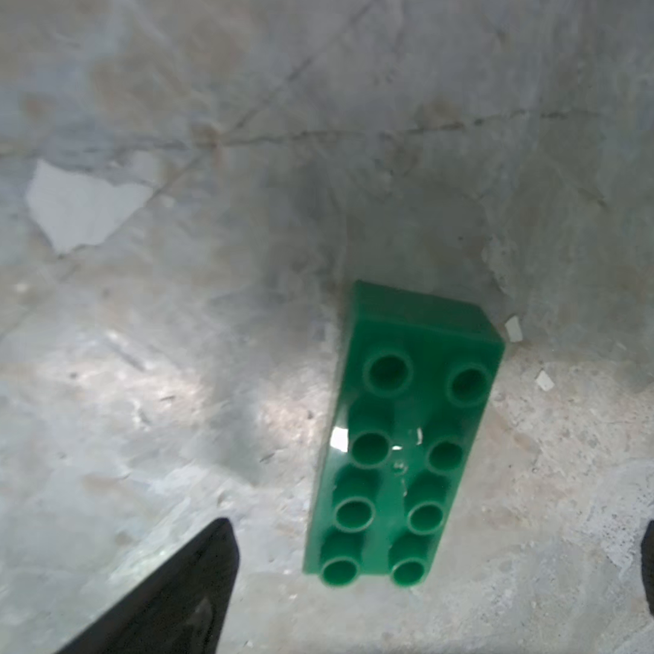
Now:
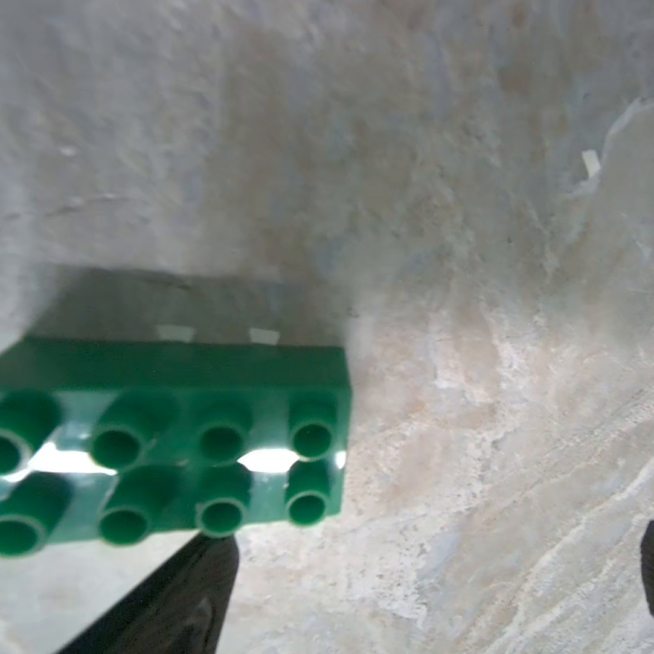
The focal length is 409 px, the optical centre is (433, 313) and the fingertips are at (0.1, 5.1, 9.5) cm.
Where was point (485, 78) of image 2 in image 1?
out of view
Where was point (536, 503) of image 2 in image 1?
out of view
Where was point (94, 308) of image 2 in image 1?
[535, 205]
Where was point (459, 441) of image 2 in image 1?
out of view
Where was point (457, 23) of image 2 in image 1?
out of view
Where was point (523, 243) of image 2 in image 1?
out of view
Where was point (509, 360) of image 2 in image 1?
out of view
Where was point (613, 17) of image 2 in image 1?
out of view
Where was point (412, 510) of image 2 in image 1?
out of view
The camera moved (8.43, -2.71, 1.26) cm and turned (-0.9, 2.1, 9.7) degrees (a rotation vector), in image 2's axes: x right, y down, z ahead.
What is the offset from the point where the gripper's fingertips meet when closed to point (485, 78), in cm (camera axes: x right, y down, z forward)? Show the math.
Match in image 1: out of view, so can't triangulate
Depth ~ 9.0 cm
Right of the camera ~ 1.1 cm
Down from the camera ~ -4.8 cm
From the fingertips = (right, down, depth) - fingertips = (1.1, -4.8, 9.0) - (0.1, 5.1, 9.5) = (1.0, -9.9, -0.5) cm
Would closing now pinch that exact spot? no
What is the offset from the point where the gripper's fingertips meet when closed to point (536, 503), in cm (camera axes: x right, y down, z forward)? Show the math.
Match in image 1: out of view, so can't triangulate
Depth ~ 14.2 cm
Right of the camera ~ 3.6 cm
Down from the camera ~ 6.2 cm
From the fingertips = (right, down, depth) - fingertips = (3.6, 6.2, 14.2) - (0.1, 5.1, 9.5) = (3.5, 1.1, 4.7) cm
Would closing now pinch that exact spot? no
